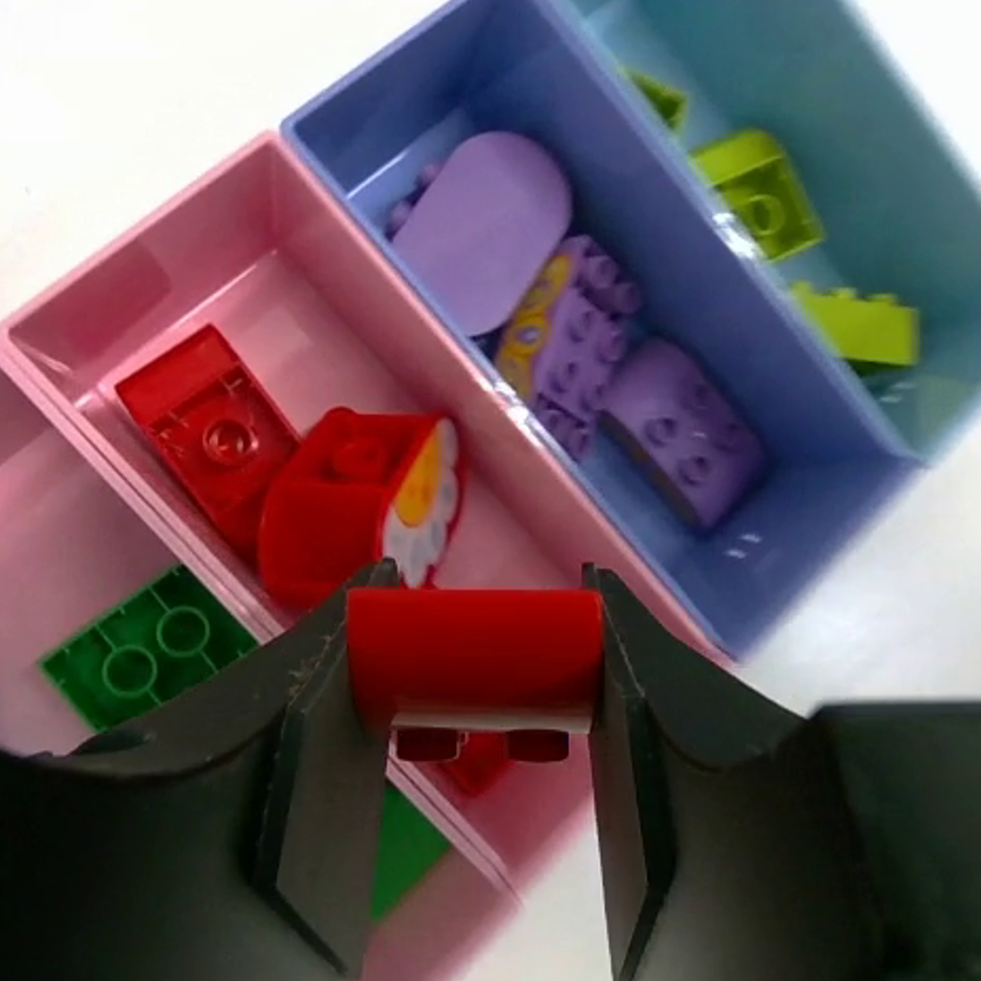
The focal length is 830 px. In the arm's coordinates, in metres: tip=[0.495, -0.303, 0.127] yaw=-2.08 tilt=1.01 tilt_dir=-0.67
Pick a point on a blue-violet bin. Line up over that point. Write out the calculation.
Blue-violet bin: pixel (476, 49)
Spot straight below the gripper: (488, 583)
Gap right in the picture ≈ 0.009 m
Gap up in the picture ≈ 0.145 m
Picture right, in the arm's axes = (cos(yaw), sin(yaw)) = (cos(-2.08), sin(-2.08)) = (-0.487, -0.873)
Picture up, in the arm's axes = (-sin(yaw), cos(yaw)) = (0.873, -0.487)
Move = gap right * picture right + gap up * picture up = 0.009 * (-0.487, -0.873) + 0.145 * (0.873, -0.487) = (0.122, -0.078) m
Goal = tip + move = (0.495, -0.303) + (0.122, -0.078) = (0.617, -0.381) m
Length of the move = sqrt(0.122^2 + (-0.078)^2) = 0.145 m
Already lined up (within 0.02 m)? 0.145 >= 0.02, so no
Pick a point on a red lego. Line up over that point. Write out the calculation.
Red lego: pixel (472, 645)
Spot straight below the gripper: (488, 583)
Gap right in the picture ≈ -0.011 m
Gap up in the picture ≈ -0.007 m
Picture right, in the arm's axes = (cos(yaw), sin(yaw)) = (cos(-2.08), sin(-2.08)) = (-0.487, -0.873)
Picture up, in the arm's axes = (-sin(yaw), cos(yaw)) = (0.873, -0.487)
Move = gap right * picture right + gap up * picture up = -0.011 * (-0.487, -0.873) + (-0.007) * (0.873, -0.487) = (-0.001, 0.013) m
Goal = tip + move = (0.495, -0.303) + (-0.001, 0.013) = (0.494, -0.290) m
Length of the move = sqrt((-0.001)^2 + 0.013^2) = 0.013 m
Already lined up (within 0.02 m)? 0.013 < 0.02, so yes
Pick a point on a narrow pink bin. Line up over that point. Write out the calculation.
Narrow pink bin: pixel (117, 309)
Spot straight below the gripper: (488, 583)
Gap right in the picture ≈ -0.079 m
Gap up in the picture ≈ 0.068 m
Picture right, in the arm's axes = (cos(yaw), sin(yaw)) = (cos(-2.08), sin(-2.08)) = (-0.487, -0.873)
Picture up, in the arm's axes = (-sin(yaw), cos(yaw)) = (0.873, -0.487)
Move = gap right * picture right + gap up * picture up = -0.079 * (-0.487, -0.873) + 0.068 * (0.873, -0.487) = (0.098, 0.036) m
Goal = tip + move = (0.495, -0.303) + (0.098, 0.036) = (0.593, -0.267) m
Length of the move = sqrt(0.098^2 + 0.036^2) = 0.104 m
Already lined up (within 0.02 m)? 0.104 >= 0.02, so no
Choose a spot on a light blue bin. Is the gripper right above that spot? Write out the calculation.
Light blue bin: pixel (836, 89)
Spot straight below the gripper: (488, 583)
Gap right in the picture ≈ 0.118 m
Gap up in the picture ≈ 0.146 m
Picture right, in the arm's axes = (cos(yaw), sin(yaw)) = (cos(-2.08), sin(-2.08)) = (-0.487, -0.873)
Picture up, in the arm's axes = (-sin(yaw), cos(yaw)) = (0.873, -0.487)
Move = gap right * picture right + gap up * picture up = 0.118 * (-0.487, -0.873) + 0.146 * (0.873, -0.487) = (0.070, -0.174) m
Goal = tip + move = (0.495, -0.303) + (0.070, -0.174) = (0.565, -0.477) m
Length of the move = sqrt(0.070^2 + (-0.174)^2) = 0.188 m
Lined up (within 0.02 m)? 0.188 >= 0.02, so no
